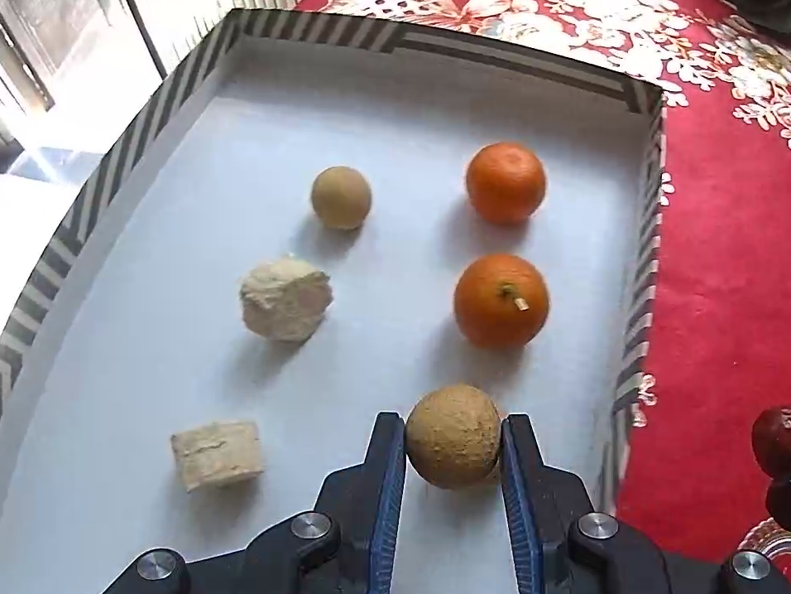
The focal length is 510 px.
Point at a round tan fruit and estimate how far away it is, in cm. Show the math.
Pixel: (453, 428)
Opposite edges: (452, 385), (452, 488)
Size in pixels = 488 - 385 = 103 px
True size: about 2.4 cm
Depth = focal length * true size / size in pixels = 510 * 2.4 / 103 = 11.9 cm
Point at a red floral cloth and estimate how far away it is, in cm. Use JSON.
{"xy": [779, 305], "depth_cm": 19.7}
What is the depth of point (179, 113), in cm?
21.3
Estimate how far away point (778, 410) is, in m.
0.102
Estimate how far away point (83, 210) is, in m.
0.172
